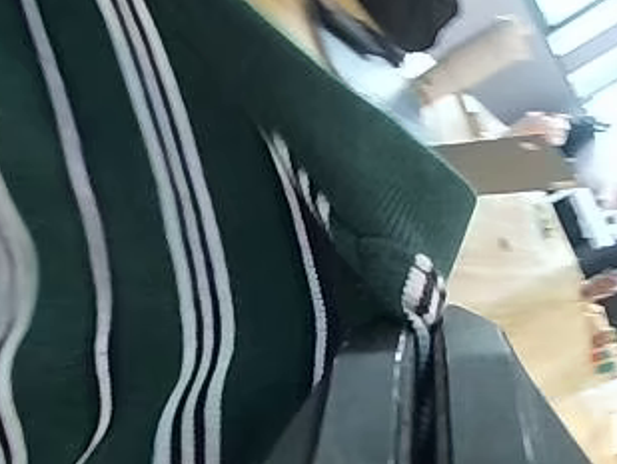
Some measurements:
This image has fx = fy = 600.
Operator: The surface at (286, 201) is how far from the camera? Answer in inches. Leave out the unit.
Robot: 3.8
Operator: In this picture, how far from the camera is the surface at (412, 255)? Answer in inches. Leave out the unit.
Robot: 3.4
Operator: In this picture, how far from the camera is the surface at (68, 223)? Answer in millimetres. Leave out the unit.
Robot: 97
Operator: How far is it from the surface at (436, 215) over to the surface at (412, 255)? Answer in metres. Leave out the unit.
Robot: 0.009
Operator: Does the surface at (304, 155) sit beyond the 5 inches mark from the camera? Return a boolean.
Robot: False
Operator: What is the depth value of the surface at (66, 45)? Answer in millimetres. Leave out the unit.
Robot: 98
